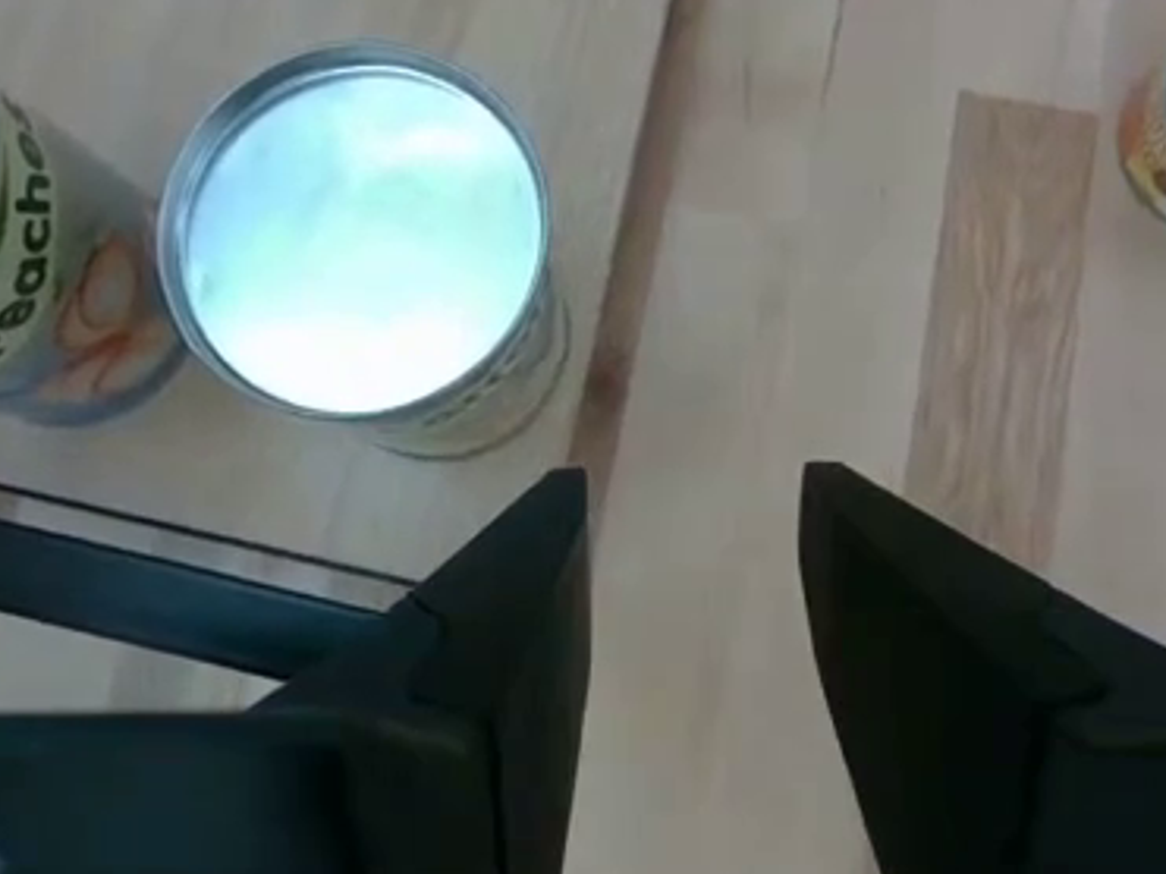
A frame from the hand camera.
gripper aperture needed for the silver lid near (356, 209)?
0.067 metres.
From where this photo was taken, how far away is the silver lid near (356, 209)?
0.180 metres.
